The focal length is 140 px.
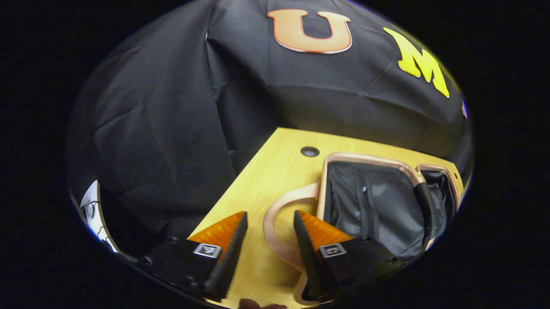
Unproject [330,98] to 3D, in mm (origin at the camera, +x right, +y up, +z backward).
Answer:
(177, 211, -371)

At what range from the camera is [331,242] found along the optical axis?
7.5 cm

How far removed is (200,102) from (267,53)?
0.978ft

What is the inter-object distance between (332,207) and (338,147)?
267 mm

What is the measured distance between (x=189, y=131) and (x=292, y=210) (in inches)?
17.59

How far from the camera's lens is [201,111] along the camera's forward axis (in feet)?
1.36

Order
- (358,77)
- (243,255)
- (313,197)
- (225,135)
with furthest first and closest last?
(225,135)
(358,77)
(313,197)
(243,255)

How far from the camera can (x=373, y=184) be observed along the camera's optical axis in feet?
0.60

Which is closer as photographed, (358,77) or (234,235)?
(234,235)

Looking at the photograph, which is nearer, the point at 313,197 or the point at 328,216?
the point at 328,216

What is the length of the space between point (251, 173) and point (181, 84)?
413 mm

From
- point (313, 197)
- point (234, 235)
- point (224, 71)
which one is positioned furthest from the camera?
point (224, 71)

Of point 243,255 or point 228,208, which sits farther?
point 228,208

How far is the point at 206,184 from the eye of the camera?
1.773 feet

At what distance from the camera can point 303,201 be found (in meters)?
0.19

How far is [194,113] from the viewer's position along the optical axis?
405mm

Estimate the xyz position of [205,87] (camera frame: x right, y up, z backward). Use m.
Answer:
(-0.241, 0.279, -0.382)

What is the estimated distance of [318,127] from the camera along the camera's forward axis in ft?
1.47

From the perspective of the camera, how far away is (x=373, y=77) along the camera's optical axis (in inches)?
10.77

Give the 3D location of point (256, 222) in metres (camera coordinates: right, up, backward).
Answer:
(-0.026, -0.107, -0.177)

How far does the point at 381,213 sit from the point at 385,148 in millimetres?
360

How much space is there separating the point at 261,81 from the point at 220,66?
0.17m

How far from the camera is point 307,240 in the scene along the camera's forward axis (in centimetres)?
8.5
